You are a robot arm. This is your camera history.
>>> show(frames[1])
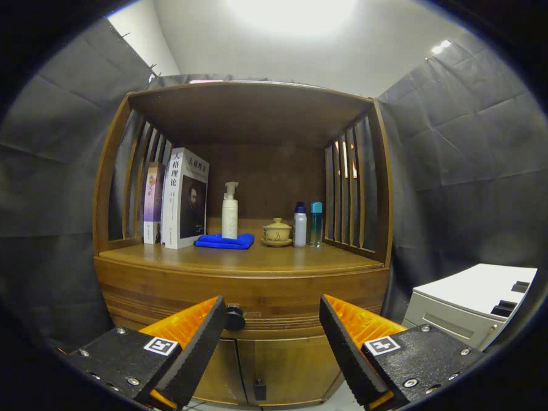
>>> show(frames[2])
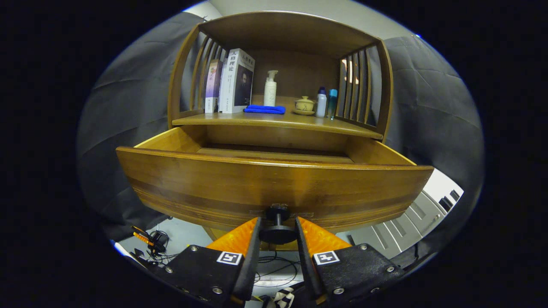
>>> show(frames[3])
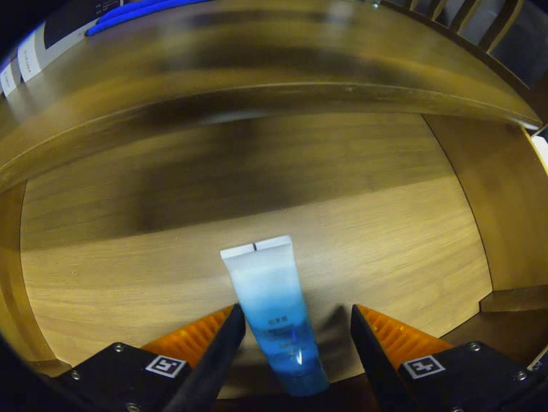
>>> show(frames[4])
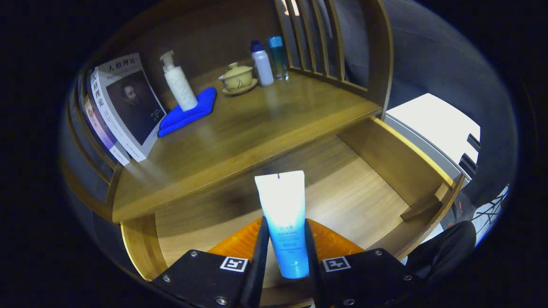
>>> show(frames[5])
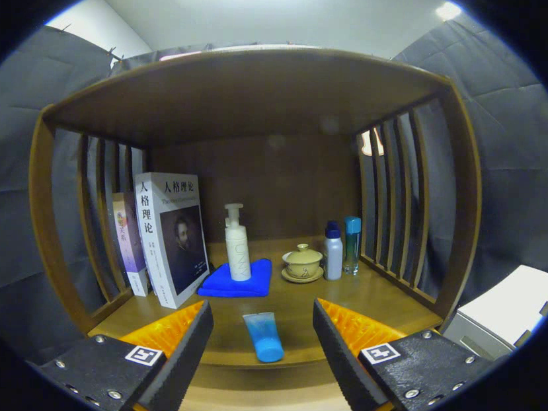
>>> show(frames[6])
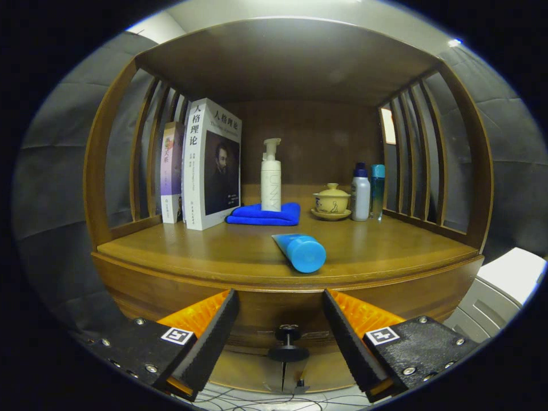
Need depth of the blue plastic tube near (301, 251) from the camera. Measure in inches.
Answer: Roughly 6.0 inches.
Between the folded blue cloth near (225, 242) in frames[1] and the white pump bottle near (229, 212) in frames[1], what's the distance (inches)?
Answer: Roughly 4.1 inches.
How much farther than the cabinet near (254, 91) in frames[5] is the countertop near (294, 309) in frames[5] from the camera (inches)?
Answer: Roughly 2.6 inches.
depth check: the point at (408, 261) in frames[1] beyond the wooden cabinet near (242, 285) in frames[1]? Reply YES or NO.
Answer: YES.
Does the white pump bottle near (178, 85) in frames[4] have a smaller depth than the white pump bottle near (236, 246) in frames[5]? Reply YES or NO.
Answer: YES.
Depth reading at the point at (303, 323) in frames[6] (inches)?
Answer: Roughly 5.4 inches.
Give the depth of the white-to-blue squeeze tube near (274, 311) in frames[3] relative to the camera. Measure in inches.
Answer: Roughly 4.7 inches.
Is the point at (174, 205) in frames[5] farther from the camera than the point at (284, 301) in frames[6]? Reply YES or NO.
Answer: YES.
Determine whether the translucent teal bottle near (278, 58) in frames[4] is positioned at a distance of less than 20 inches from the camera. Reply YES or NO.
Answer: YES.
